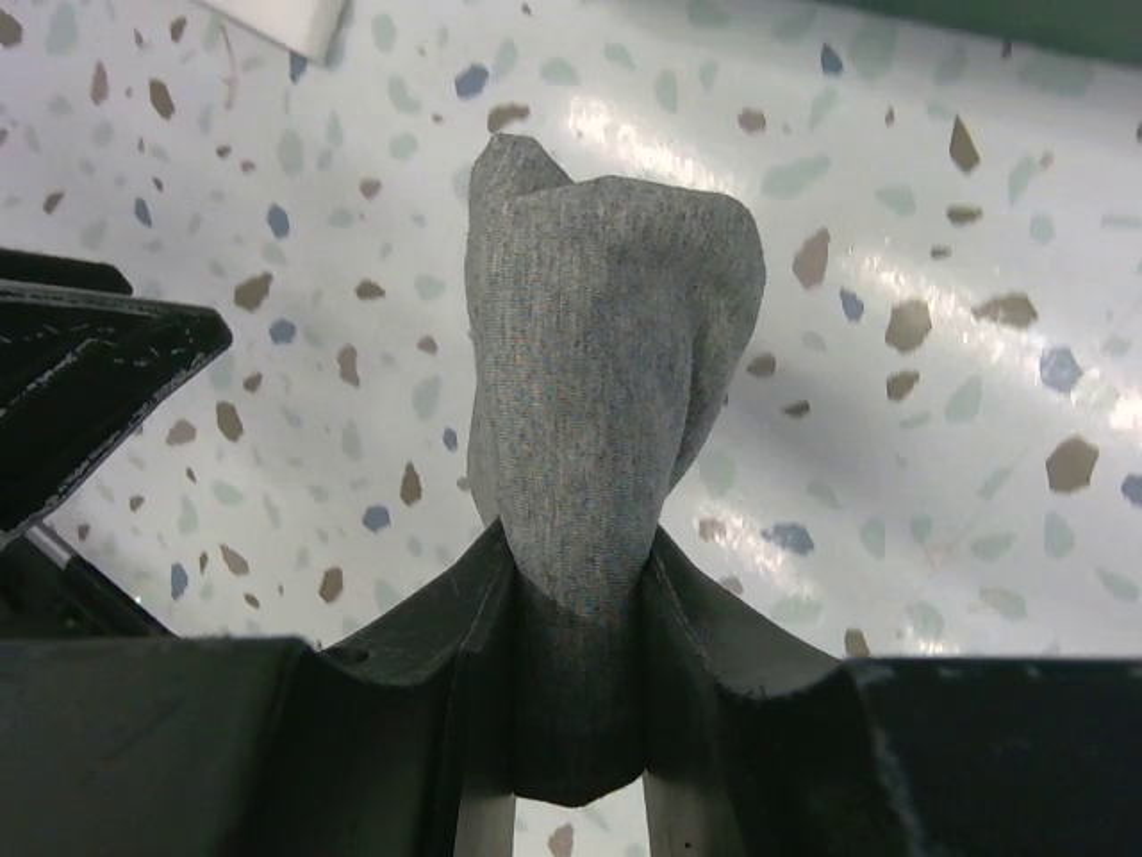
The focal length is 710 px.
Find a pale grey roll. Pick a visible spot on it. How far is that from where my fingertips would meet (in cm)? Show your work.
Where the fingertips would meet: at (578, 524), depth: about 14.9 cm
Pale grey roll: at (616, 286), depth: about 10.6 cm
Forward = object depth - fingertip depth = 10.6 - 14.9 = -4.3 cm
Right of the fingertips: about 0.6 cm
Down from the fingertips: about -4.1 cm
Straight-line distance = sqrt(forward^2 + right^2 + down^2) = sqrt((-4.3)^2 + 0.6^2 + (-4.1)^2) = 6.0 cm
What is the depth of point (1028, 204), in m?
0.228
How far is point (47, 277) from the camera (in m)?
0.230
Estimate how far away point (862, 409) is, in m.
0.253
